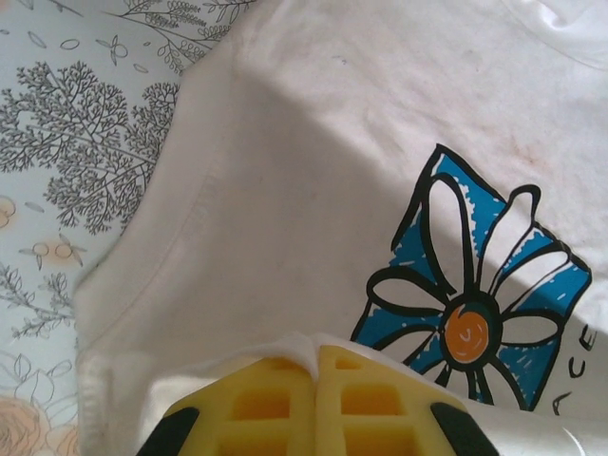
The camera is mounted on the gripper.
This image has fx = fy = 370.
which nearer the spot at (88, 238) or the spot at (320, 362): the spot at (320, 362)
